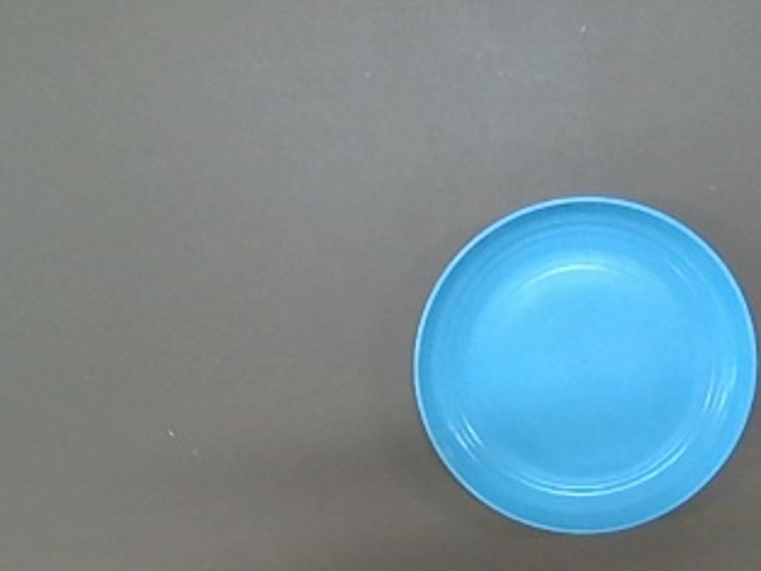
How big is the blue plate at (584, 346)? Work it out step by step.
Actual size: about 19.5 cm
Edges: (416, 365), (754, 365)
Size in pixels = 754 - 416 = 338 px
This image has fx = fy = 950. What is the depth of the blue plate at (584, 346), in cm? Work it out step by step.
Depth = focal length * actual size / size in pixels = 950 * 19.5 / 338 = 54.8 cm
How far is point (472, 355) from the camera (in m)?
0.559
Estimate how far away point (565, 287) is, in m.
0.554
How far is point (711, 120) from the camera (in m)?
0.540
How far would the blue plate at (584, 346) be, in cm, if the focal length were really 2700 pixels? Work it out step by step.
Depth = focal length * actual size / size in pixels = 2700 * 19.5 / 338 = 155.8 cm
